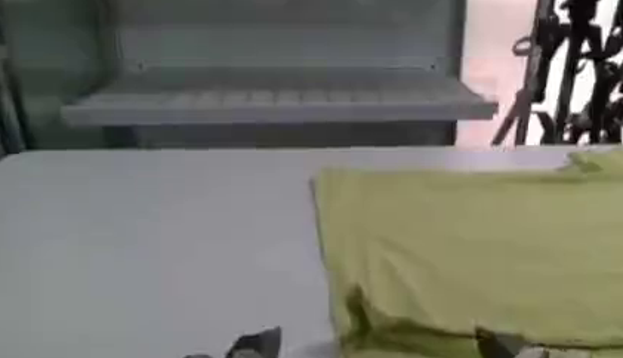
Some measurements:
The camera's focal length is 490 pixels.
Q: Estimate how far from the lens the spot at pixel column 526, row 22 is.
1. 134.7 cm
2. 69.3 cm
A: 1
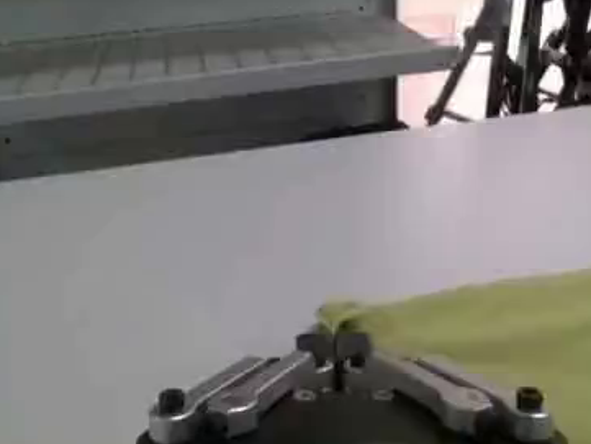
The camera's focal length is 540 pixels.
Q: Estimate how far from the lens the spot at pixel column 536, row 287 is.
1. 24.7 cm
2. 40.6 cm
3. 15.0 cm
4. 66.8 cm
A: 1
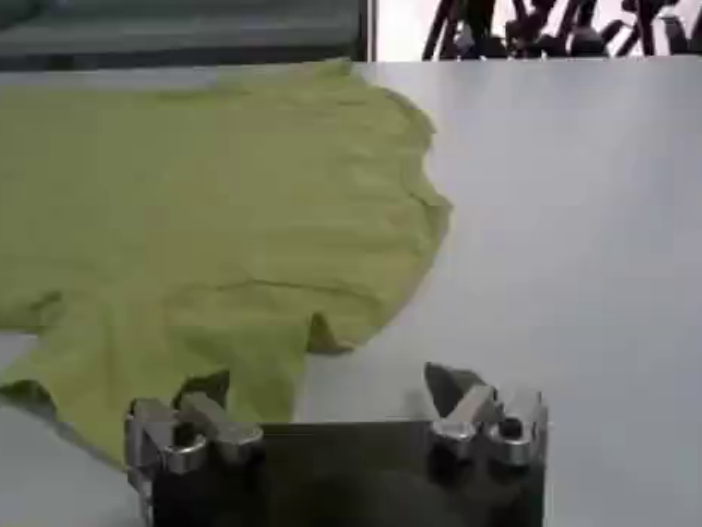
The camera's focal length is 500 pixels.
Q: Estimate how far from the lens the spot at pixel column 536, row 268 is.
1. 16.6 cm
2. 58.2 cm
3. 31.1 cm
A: 3
